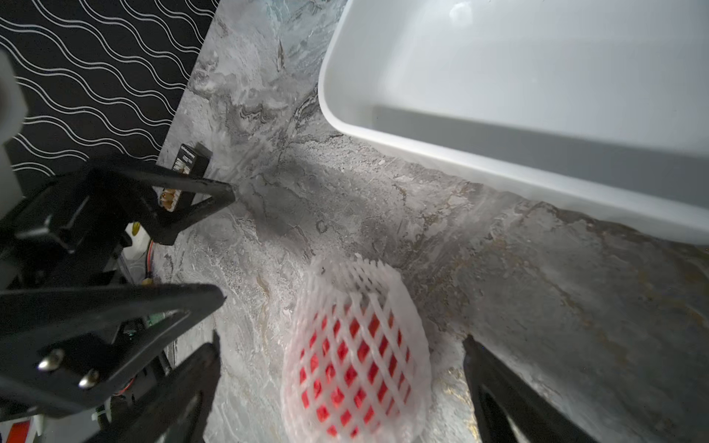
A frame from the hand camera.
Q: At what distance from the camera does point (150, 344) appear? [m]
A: From the viewpoint of this photo, point (150, 344) is 0.135 metres away.
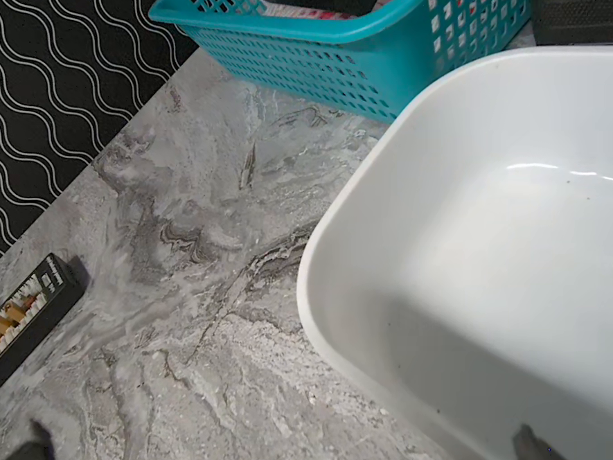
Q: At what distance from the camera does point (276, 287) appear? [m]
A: From the viewpoint of this photo, point (276, 287) is 0.299 metres away.
